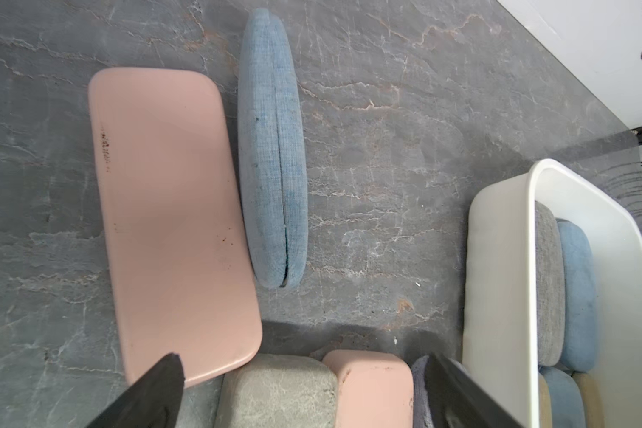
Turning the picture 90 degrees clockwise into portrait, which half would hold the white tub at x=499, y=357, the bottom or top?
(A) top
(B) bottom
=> B
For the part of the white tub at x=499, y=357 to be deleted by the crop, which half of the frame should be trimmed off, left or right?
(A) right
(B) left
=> A
